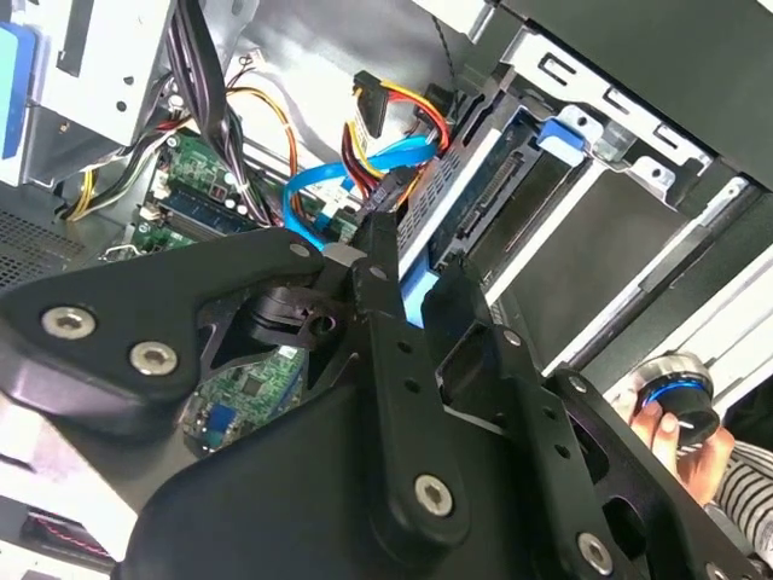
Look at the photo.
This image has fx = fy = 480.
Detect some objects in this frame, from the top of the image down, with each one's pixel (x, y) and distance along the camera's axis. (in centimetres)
- black cable bundle: [193, 58]; 18.7 cm
- black cable bundle: [139, 149]; 31.4 cm
- green motherboard: [203, 193]; 33.3 cm
- green motherboard: [234, 402]; 44.0 cm

